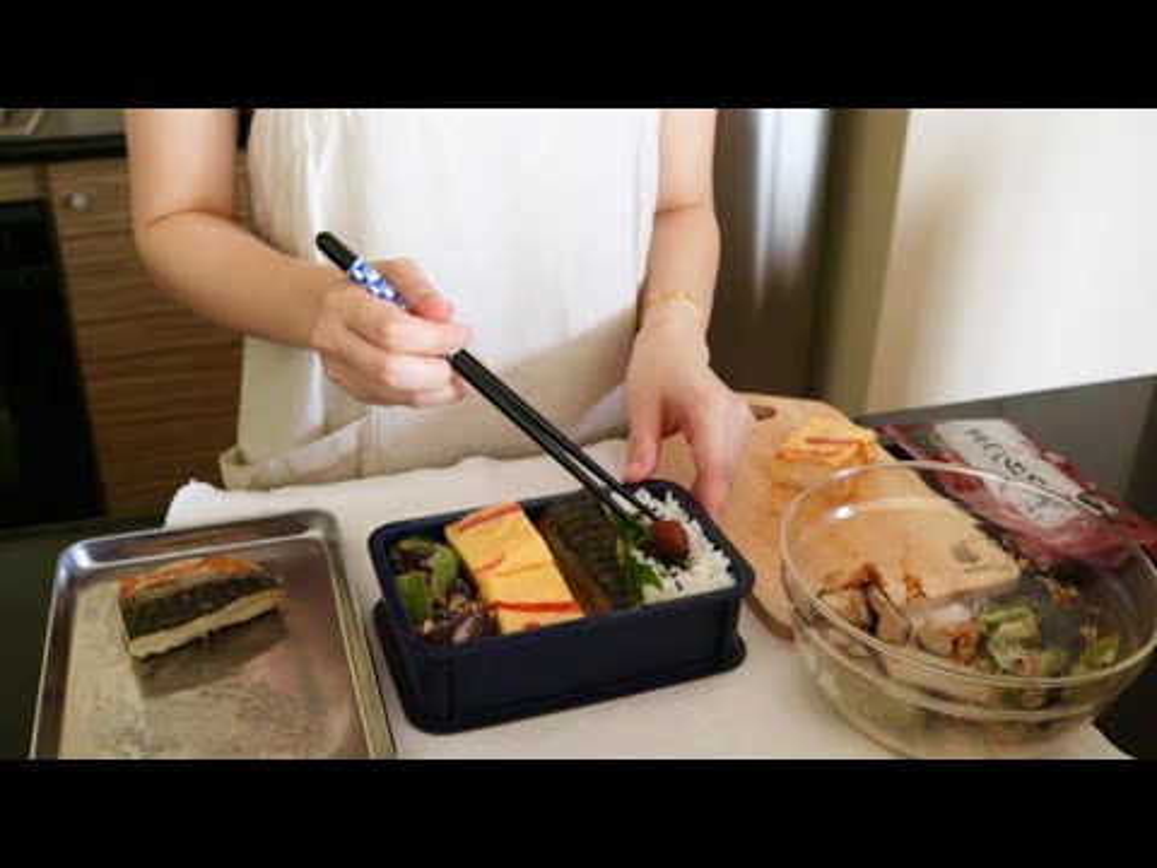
<question>How far do you reckon the grilled mackerel fillet at column 194, row 601 is from the black bento box at column 558, row 649, in mm? Roughly is fine. Reply in plain English.</question>
<answer>The Euclidean distance from the grilled mackerel fillet at column 194, row 601 to the black bento box at column 558, row 649 measures 187 mm.</answer>
<question>From the camera, how far is the black bento box at column 558, row 649, in mm? Roughly is fine. Reply in plain English.</question>
<answer>The black bento box at column 558, row 649 is at a depth of 806 mm.</answer>
<question>How far does the grilled mackerel fillet at column 194, row 601 lie from the point of view of this shot, in mm? Roughly is fine. Reply in plain English.</question>
<answer>Measured from the camera, the grilled mackerel fillet at column 194, row 601 is 858 mm away.</answer>
<question>depth of the stainless steel tray at column 220, row 671
Answer in mm. Roughly is fine. Reply in plain English.</question>
<answer>The estimated depth of the stainless steel tray at column 220, row 671 from the camera is 842 mm.</answer>
<question>So how far away from us is the black chopsticks in this picture, in mm? Roughly is fine. Reply in plain English.</question>
<answer>The range from the camera to the black chopsticks is 873 mm.</answer>
